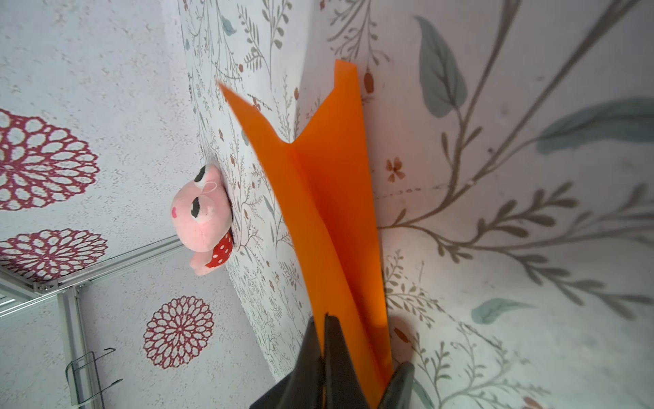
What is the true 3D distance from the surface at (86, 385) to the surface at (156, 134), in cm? 56.2
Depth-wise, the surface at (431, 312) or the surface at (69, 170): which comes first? surface at (431, 312)
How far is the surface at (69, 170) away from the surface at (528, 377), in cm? 66.2
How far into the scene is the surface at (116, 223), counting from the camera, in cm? 57.5
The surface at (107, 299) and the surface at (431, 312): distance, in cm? 86.6
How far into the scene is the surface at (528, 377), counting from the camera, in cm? 8.4
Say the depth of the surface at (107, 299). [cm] 63.4
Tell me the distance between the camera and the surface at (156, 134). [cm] 46.6
